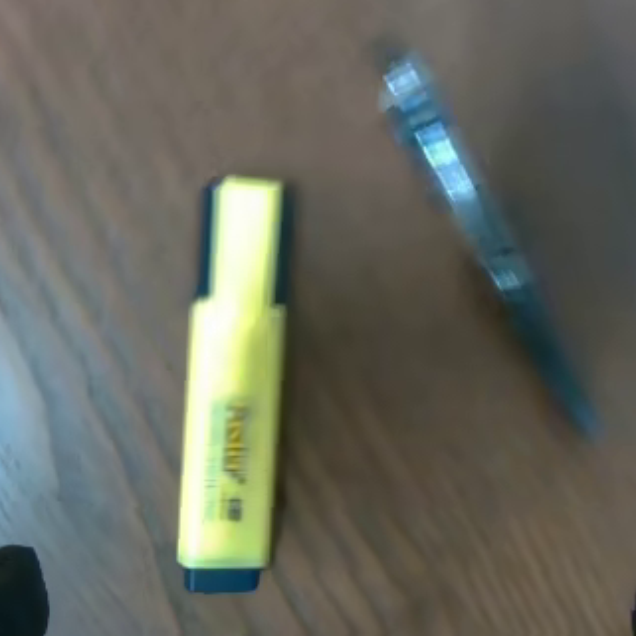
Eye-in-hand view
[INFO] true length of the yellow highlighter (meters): 0.12
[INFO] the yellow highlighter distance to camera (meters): 0.18
